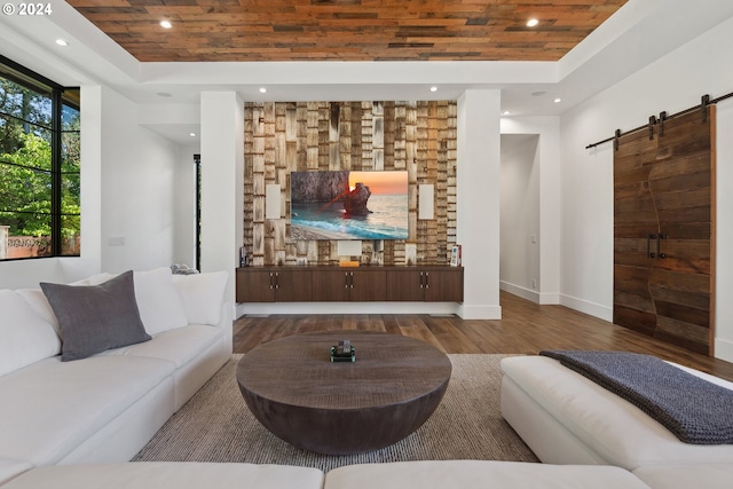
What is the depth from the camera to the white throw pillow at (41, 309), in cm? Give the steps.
Opposite edges: (16, 290), (59, 334)
Actual size across the line of sight ~ 34.1 cm
Apparent size = sqrt((59 - 16)**2 + (334 - 290)**2) = 62 px
Focal length ~ 360 px
Distance from the camera = focal length * actual size / apparent size = 360 * 34.1 / 62 = 198.0 cm
